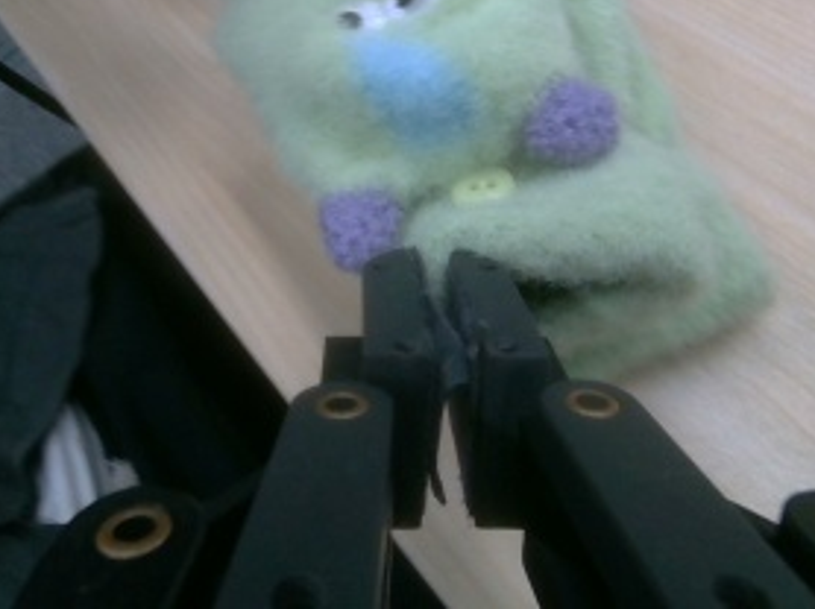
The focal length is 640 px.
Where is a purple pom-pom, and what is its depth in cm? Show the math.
Location: (573, 121)
Opposite edges: (529, 122), (617, 122)
Apparent size = 617 − 529 = 88 px
Physical size ≈ 1.3 cm
Depth = focal length × physical size / apparent size = 640 × 1.3 / 88 = 9.5 cm
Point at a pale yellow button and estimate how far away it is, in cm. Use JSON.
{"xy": [488, 185], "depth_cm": 9.9}
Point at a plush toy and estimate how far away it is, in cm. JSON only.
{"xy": [432, 48], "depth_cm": 9.5}
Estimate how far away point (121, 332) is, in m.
0.252
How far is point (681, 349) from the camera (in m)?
0.127
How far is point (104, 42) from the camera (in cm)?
22.1
